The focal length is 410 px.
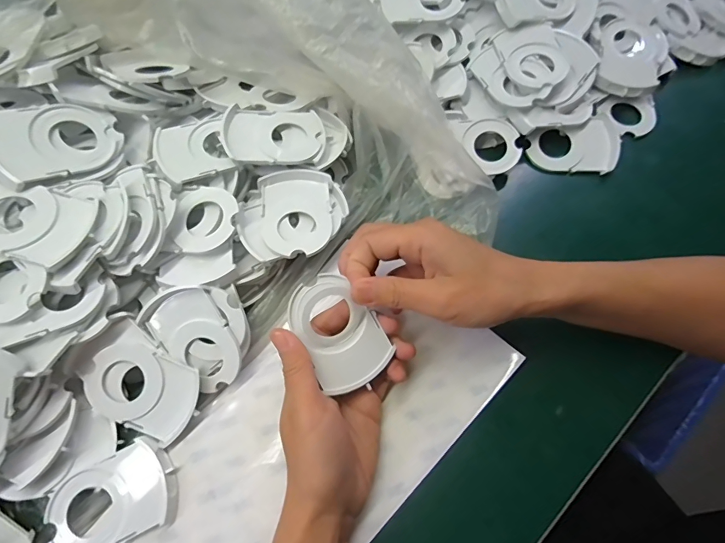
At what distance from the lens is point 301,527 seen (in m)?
0.23

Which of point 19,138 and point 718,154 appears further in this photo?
point 718,154

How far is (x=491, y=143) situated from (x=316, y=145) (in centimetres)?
16.6

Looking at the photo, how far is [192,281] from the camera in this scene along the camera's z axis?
301 mm

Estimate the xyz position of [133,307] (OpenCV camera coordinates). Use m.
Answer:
(-0.175, 0.028, 0.313)

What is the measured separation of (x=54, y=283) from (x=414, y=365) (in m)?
0.25

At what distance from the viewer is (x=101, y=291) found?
11.12 inches

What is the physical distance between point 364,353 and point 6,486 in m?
0.25

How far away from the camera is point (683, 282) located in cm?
27.7

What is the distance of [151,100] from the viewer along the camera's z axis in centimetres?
34.4

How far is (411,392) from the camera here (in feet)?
1.01

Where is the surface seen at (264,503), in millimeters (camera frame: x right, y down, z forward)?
(-67, 159, 280)

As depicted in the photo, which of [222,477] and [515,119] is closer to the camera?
[222,477]

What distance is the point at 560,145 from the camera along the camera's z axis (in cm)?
38.4

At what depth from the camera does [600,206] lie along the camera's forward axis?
36.8 cm

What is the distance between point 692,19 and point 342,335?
19.06 inches

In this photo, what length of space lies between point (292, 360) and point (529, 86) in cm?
31.1

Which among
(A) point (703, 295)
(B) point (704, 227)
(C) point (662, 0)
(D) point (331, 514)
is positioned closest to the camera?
(D) point (331, 514)

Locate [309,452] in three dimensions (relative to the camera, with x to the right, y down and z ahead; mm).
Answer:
(-30, 102, 231)

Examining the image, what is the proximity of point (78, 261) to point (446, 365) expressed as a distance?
0.878 ft

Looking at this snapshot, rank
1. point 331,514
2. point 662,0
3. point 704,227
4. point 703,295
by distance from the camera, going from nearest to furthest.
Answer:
1. point 331,514
2. point 703,295
3. point 704,227
4. point 662,0

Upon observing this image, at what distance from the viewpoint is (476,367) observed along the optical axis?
309mm

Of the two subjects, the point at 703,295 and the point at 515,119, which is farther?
the point at 515,119
